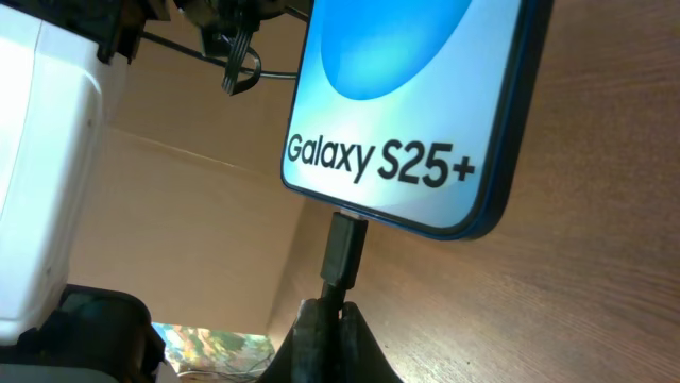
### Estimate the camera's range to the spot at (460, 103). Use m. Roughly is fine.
Roughly 0.07 m.

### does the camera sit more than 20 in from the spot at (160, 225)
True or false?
True.

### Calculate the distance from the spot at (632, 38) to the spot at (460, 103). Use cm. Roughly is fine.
Roughly 33 cm.

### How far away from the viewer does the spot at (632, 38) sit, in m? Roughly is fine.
Roughly 0.28 m.

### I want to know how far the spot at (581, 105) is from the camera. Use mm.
Roughly 303 mm.

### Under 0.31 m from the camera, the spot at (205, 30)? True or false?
True.

